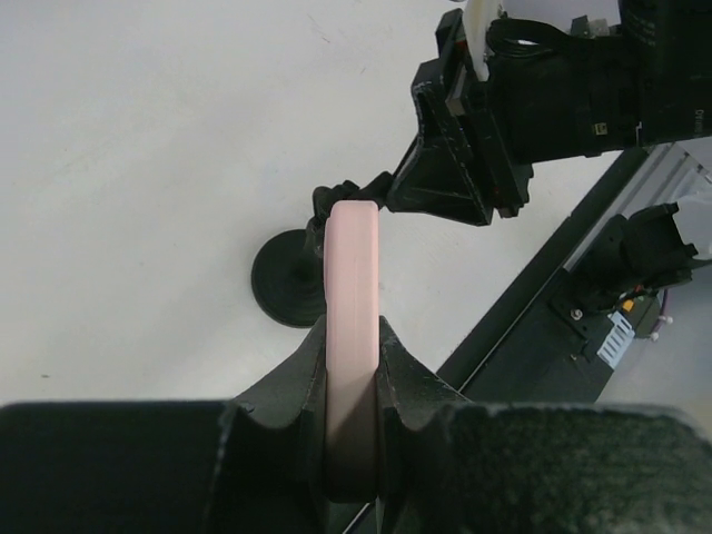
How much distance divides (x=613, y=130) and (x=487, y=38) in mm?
74

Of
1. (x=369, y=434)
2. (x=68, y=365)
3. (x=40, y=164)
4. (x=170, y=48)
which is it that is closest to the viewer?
(x=369, y=434)

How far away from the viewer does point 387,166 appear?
1.847 feet

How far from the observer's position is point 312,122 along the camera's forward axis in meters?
0.56

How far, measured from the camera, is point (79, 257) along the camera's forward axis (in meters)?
0.44

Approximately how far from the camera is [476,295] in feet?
1.75

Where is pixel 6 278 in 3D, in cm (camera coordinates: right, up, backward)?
(-34.3, -0.4, -41.9)

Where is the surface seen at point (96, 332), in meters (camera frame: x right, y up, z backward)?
(-0.257, -0.057, -0.423)

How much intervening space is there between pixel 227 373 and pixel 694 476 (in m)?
0.45

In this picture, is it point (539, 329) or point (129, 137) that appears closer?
point (129, 137)

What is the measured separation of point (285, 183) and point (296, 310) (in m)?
0.16

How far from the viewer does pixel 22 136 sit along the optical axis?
0.46 m

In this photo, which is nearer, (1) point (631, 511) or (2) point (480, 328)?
(1) point (631, 511)

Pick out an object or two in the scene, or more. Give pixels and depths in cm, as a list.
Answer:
- phone (354, 323): 10.5 cm

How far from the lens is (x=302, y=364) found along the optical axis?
9.8cm

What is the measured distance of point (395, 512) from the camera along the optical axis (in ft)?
0.23

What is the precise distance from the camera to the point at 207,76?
1.776 ft

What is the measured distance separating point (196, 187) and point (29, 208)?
6.50 inches
